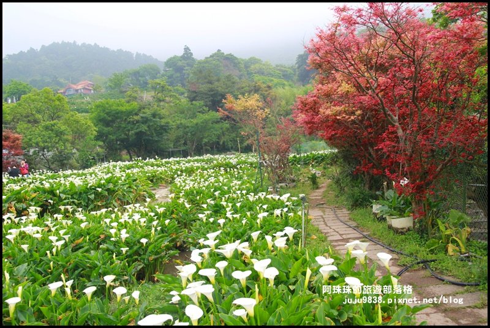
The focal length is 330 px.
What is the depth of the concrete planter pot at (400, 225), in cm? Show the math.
Opposite edges: (390, 224), (413, 224)
True size ~ 32.6 cm
Size in pixels = 413 - 390 = 23 px
Distance = focal length * true size / size in pixels = 330 * 32.6 / 23 = 467.7 cm
